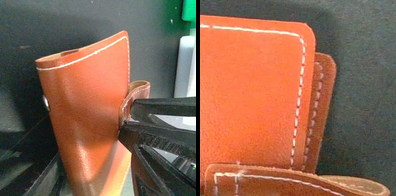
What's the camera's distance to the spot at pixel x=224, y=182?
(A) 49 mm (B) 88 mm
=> (B) 88 mm
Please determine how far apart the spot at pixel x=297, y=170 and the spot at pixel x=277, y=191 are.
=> 8 mm
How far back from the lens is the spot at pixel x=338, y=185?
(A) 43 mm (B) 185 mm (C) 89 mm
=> (C) 89 mm
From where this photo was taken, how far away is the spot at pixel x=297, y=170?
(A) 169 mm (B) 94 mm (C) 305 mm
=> (B) 94 mm
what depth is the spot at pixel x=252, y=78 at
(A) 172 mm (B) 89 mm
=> (B) 89 mm
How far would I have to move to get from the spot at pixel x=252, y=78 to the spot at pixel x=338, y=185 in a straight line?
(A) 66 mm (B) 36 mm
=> (B) 36 mm
